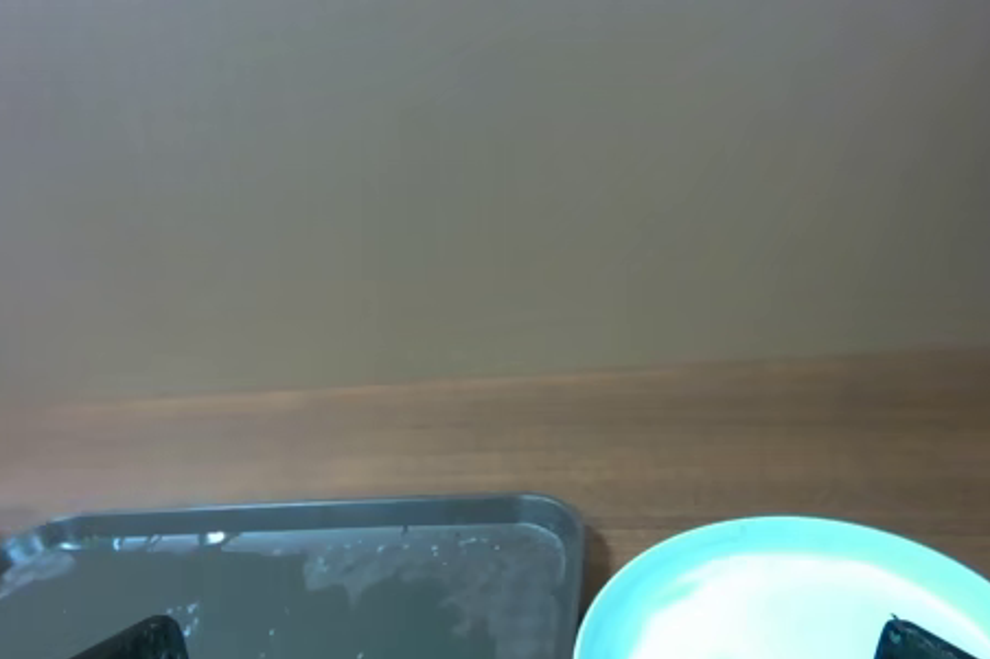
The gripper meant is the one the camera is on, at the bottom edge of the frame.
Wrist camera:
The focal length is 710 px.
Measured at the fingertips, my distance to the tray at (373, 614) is 12.2 inches.
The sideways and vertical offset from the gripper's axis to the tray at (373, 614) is 3.4 inches left and 7.7 inches down.
